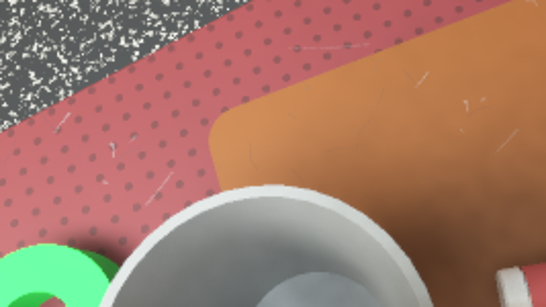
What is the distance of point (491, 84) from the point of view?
0.242 m

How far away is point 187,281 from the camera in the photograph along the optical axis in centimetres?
19.4

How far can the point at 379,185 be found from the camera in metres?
0.243

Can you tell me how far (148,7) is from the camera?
125.4 centimetres
